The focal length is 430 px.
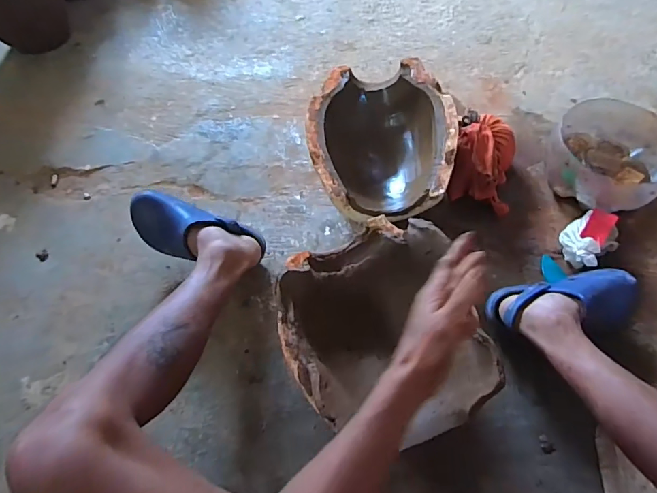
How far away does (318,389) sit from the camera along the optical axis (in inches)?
23.29

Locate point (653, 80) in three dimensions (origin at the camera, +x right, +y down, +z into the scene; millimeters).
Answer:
(860, -439, 1102)

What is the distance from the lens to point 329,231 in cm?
91.2

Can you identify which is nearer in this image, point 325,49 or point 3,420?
point 3,420

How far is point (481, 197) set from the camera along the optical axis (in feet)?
2.900

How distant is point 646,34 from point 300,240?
116.7 centimetres

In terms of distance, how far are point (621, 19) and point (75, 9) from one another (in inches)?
61.87

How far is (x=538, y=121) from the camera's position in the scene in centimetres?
105.5

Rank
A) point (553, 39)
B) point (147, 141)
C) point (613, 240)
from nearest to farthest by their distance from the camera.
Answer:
point (613, 240) < point (147, 141) < point (553, 39)

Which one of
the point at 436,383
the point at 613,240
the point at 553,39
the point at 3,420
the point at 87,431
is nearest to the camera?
the point at 436,383

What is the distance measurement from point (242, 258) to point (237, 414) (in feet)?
0.881

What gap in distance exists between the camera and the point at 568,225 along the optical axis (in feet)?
2.826

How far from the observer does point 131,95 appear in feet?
3.652

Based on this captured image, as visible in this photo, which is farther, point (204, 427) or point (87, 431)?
point (204, 427)

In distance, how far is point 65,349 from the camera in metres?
0.798

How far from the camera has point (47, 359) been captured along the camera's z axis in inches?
31.07

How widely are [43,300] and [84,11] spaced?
0.897 meters

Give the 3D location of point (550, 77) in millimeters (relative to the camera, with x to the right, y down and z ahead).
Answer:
(590, -449, 1118)

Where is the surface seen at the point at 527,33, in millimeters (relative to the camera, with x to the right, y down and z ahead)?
(567, -606, 1203)

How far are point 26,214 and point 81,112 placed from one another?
0.972ft

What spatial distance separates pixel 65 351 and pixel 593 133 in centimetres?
120.6

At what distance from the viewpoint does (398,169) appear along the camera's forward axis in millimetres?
932
